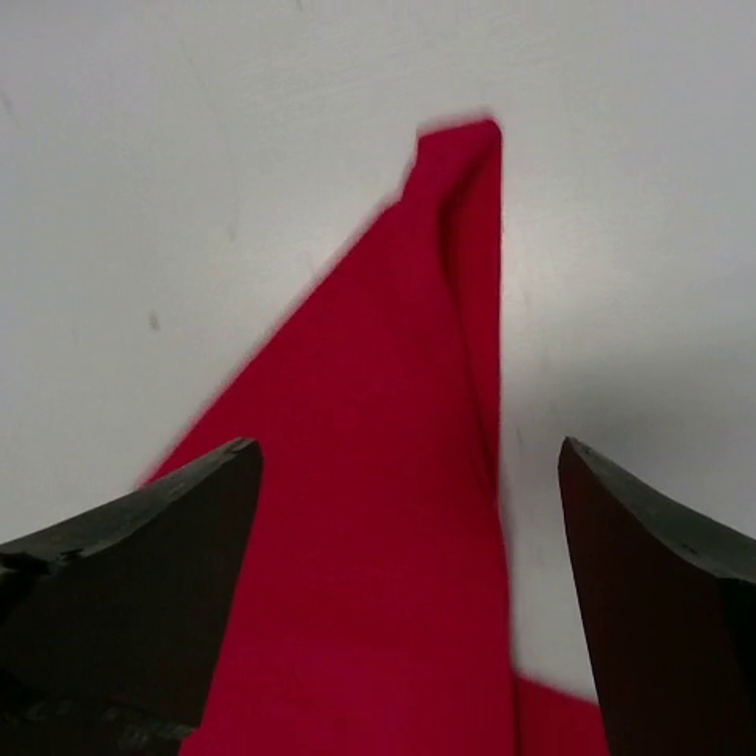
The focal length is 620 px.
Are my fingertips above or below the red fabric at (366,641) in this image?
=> In the image, the fingertips are above the red fabric at (366,641).
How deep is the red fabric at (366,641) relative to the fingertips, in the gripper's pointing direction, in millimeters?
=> Roughly 33 millimetres ahead of the tips.
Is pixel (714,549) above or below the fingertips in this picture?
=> In the picture, pixel (714,549) is below the fingertips.
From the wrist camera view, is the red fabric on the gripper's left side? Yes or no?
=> Yes
